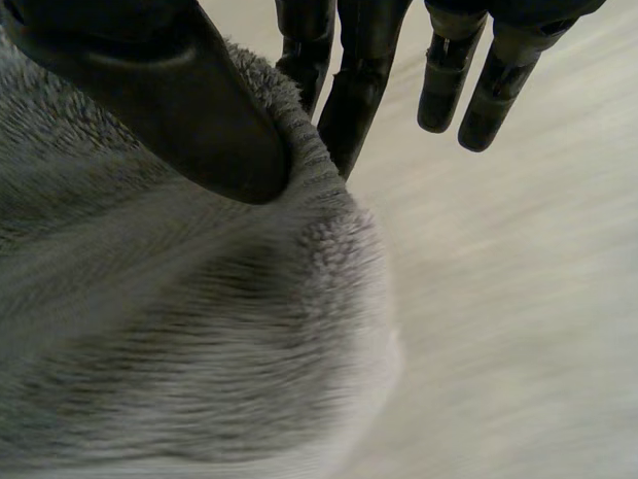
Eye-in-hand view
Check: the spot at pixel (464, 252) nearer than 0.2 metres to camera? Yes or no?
No.

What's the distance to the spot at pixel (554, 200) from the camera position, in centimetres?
55.8

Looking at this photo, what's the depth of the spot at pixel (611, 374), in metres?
0.537

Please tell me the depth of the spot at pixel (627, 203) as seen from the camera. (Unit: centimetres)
53.7

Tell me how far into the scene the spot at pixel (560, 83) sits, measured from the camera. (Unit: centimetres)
55.5

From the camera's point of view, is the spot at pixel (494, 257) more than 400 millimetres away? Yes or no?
Yes.

